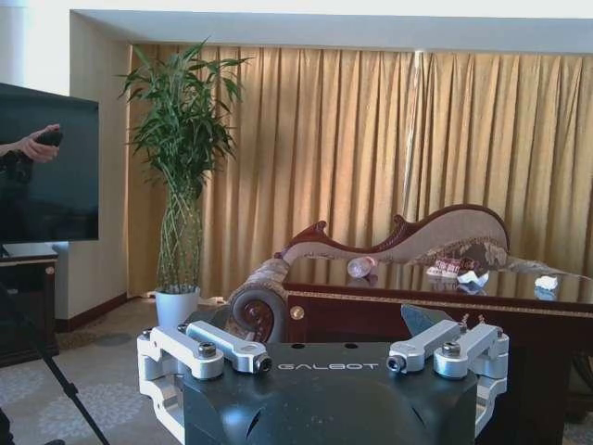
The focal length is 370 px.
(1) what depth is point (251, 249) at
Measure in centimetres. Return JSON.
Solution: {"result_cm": 336.2}
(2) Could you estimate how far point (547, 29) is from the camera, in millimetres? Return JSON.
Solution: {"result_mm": 2421}
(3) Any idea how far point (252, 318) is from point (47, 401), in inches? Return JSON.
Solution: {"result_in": 43.4}
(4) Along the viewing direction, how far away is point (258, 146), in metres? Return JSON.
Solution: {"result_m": 3.261}
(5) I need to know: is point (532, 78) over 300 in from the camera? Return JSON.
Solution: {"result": false}
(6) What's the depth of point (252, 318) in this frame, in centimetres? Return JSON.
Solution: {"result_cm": 188.3}
